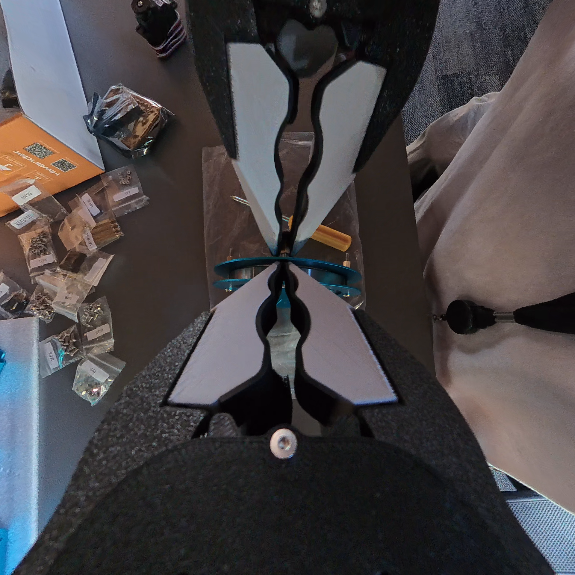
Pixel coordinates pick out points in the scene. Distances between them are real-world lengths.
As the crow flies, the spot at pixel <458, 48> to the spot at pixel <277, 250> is one hundred fifty-five centimetres.
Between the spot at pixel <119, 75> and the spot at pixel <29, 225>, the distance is twenty-two centimetres.
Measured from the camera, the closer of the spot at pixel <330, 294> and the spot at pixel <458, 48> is the spot at pixel <330, 294>.
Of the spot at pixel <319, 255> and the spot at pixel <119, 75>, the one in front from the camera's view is the spot at pixel <319, 255>.
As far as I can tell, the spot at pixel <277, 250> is sixteen centimetres from the camera.
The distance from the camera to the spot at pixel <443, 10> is one hundred eight centimetres.
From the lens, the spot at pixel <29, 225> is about thirty centimetres away.
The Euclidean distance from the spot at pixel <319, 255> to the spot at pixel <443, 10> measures one hundred sixty centimetres.
